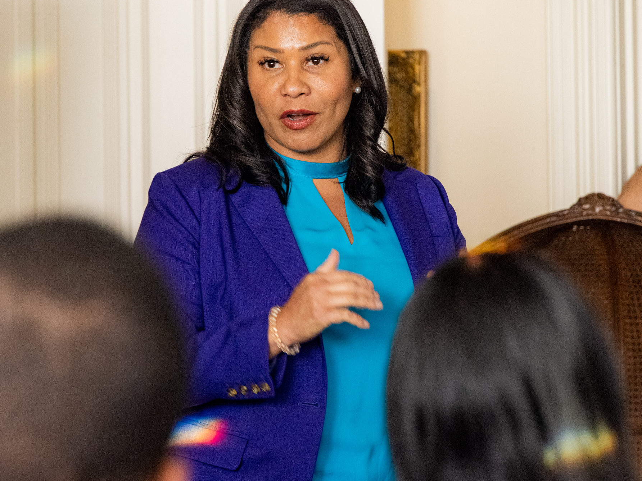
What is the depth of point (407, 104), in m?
5.51
